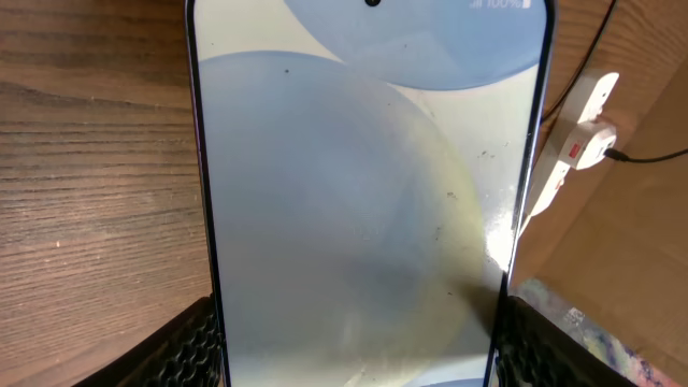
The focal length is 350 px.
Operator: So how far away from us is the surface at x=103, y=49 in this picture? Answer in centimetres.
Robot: 13.6
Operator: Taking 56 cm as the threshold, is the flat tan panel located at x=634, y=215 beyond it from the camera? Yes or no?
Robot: Yes.
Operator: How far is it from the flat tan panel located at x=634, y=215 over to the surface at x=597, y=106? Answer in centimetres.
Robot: 44.4
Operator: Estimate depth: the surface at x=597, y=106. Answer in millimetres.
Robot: 417
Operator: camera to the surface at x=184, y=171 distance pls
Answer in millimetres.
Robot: 183
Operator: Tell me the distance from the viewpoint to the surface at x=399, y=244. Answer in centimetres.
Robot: 8.4
